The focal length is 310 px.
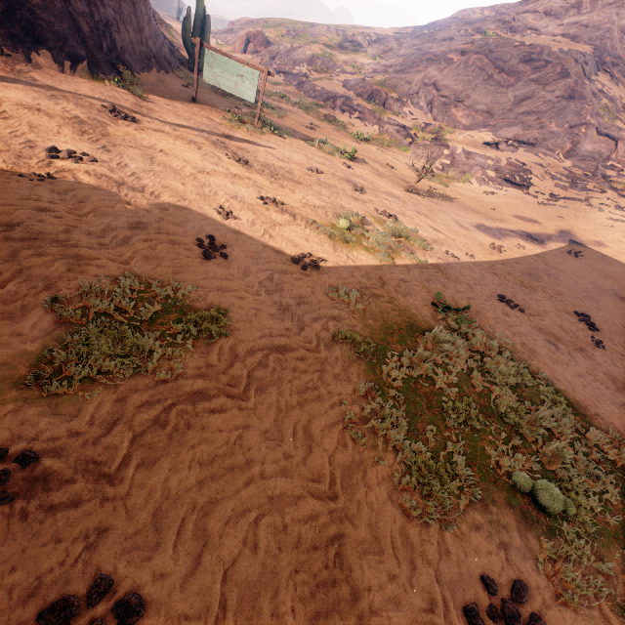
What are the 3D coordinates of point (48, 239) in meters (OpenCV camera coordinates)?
(-3.79, -1.04, 4.48)

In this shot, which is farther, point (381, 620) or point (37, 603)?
point (381, 620)

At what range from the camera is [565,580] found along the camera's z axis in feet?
11.2

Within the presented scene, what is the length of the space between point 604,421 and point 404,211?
8.73 meters

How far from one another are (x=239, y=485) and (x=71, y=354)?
2241 millimetres

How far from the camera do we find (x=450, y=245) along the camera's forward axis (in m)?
10.7

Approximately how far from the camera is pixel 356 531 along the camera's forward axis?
2.99m

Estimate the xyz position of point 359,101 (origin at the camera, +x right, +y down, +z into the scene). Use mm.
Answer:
(4002, -17865, 26406)

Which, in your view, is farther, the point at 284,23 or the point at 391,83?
the point at 284,23

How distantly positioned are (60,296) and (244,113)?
15.4 meters

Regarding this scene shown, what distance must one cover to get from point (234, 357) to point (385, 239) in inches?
244

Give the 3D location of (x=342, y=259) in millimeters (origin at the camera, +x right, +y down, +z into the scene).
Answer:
(685, -1224, 7188)

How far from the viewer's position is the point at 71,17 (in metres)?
10.6

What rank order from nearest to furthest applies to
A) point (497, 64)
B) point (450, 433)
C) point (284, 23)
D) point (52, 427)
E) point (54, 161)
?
point (52, 427) < point (450, 433) < point (54, 161) < point (497, 64) < point (284, 23)

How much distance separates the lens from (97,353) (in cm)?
332

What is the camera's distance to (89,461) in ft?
8.73

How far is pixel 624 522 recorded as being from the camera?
4250 mm

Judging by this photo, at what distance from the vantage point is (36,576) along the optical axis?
6.84 feet

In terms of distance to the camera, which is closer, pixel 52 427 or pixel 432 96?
pixel 52 427

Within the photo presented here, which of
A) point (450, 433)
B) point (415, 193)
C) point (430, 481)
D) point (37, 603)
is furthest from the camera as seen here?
point (415, 193)

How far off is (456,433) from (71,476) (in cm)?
442

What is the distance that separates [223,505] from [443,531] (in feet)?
7.63

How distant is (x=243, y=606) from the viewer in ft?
7.66
